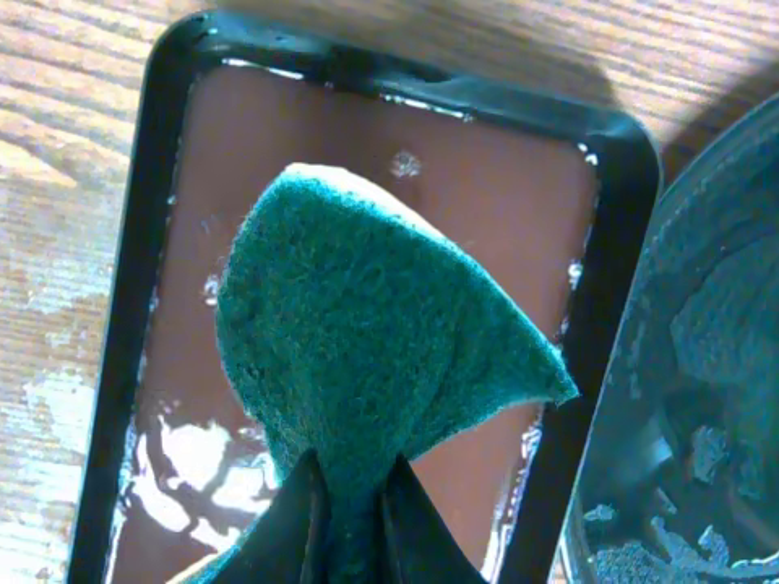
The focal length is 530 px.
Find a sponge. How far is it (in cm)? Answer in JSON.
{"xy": [382, 347], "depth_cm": 8.4}
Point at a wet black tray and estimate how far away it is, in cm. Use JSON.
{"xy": [215, 38], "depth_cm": 19.7}
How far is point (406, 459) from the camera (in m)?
0.087
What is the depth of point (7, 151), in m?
0.216
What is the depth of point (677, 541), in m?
0.257
